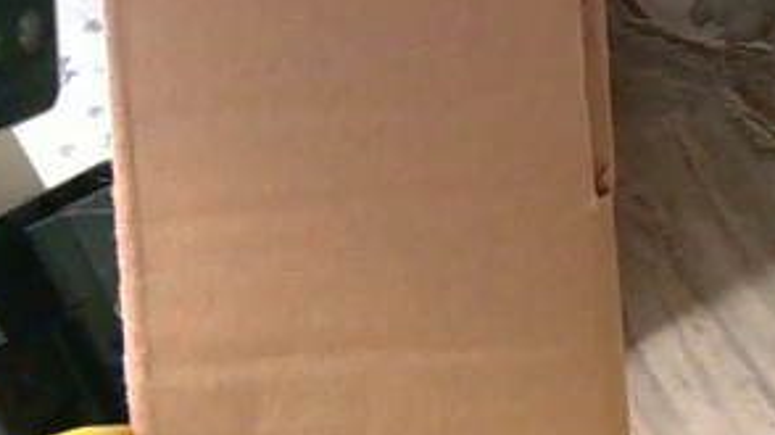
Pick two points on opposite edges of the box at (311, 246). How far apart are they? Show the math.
Physical span ~ 4.2 cm
Edges: (123, 259), (609, 227)
Apparent span = sqrt((609 - 123)**2 + (259 - 227)**2) = 487 px
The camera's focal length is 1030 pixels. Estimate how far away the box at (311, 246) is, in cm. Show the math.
Distance = focal length * physical span / apparent span = 1030 * 4.2 / 487 = 8.9 cm
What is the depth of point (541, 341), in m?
0.086
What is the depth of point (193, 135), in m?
0.087
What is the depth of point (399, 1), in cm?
8.6
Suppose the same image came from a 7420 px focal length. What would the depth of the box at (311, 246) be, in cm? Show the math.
Distance = focal length * physical span / apparent span = 7420 * 4.2 / 487 = 64.0 cm
